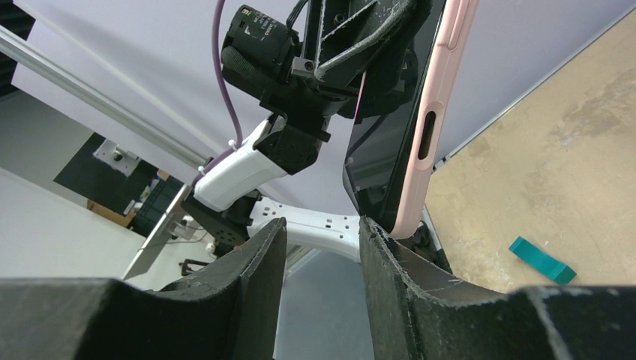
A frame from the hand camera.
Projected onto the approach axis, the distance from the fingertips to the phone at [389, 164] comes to 0.02 meters.
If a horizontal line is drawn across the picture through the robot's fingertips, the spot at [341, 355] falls below it.
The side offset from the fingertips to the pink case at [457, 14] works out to 0.05 meters to the right.
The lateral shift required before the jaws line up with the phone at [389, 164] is 0.03 meters to the right.
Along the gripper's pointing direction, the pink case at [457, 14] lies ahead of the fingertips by 0.03 meters.
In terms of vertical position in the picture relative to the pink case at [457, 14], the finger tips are further down.
